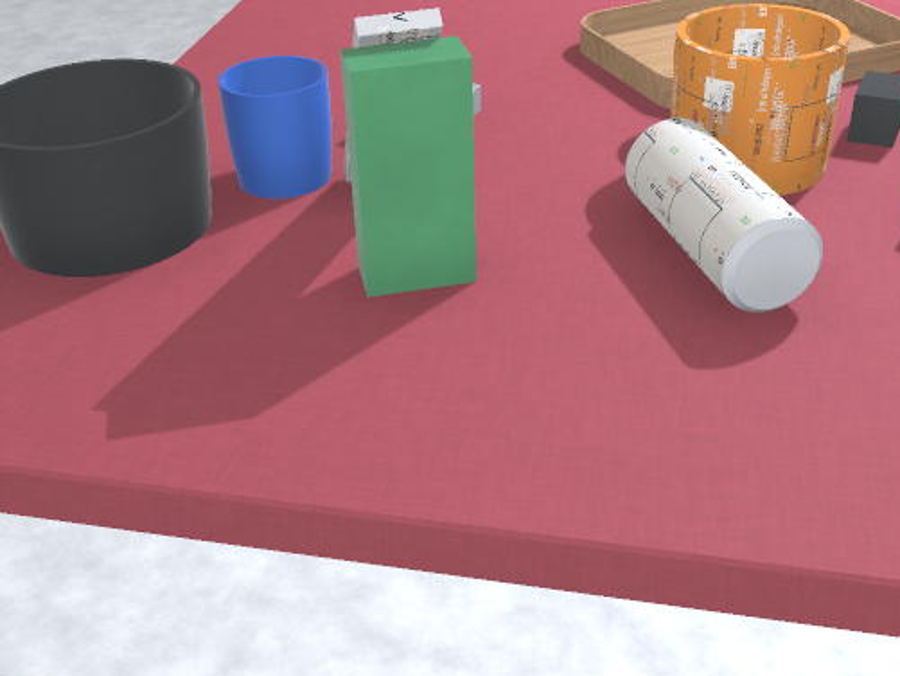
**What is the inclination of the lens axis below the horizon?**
34 deg.

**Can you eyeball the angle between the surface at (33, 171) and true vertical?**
2 deg.

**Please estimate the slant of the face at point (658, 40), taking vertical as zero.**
90 deg.

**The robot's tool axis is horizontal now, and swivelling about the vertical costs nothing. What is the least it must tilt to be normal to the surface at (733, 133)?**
1 deg.

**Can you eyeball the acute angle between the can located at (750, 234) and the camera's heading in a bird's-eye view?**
13 deg.

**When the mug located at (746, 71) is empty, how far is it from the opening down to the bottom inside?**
3.1 inches.

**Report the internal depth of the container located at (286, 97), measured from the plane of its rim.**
2.4 inches.

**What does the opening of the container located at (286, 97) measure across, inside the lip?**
2.5 inches.

